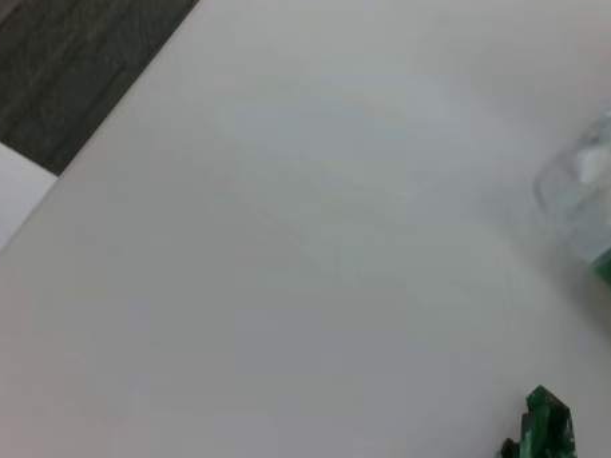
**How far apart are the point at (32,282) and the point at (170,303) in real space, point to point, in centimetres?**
About 3.6 centimetres.

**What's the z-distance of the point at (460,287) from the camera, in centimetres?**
Somewhere near 22.7 centimetres.

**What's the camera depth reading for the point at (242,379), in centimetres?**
21.2 centimetres from the camera.

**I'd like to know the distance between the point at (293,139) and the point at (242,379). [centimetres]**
7.2 centimetres or so.

